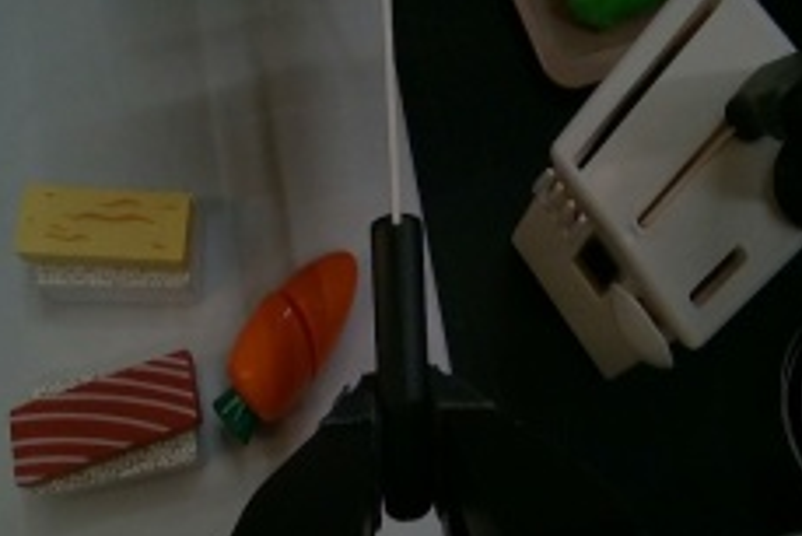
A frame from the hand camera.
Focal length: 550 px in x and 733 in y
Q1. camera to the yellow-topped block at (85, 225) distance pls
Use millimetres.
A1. Roughly 262mm from the viewpoint.

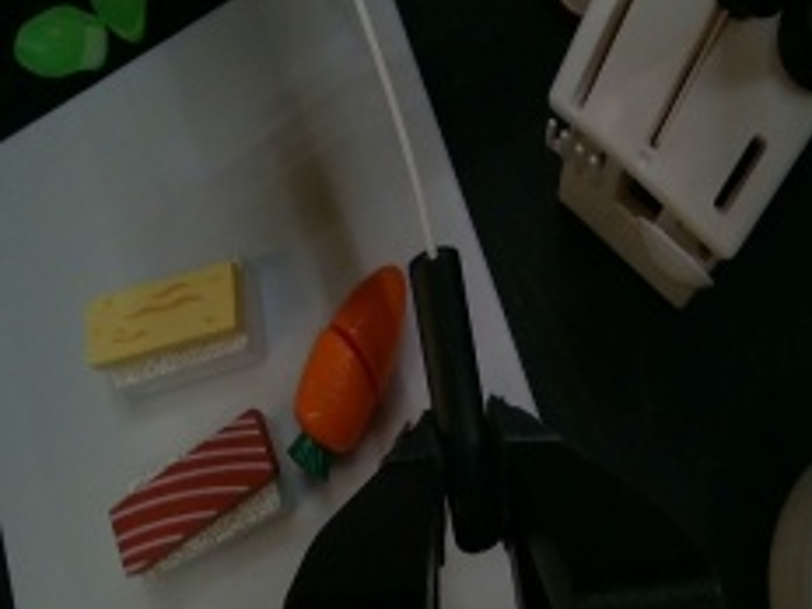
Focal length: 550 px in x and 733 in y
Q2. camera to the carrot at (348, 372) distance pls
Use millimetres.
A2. Roughly 255mm from the viewpoint.

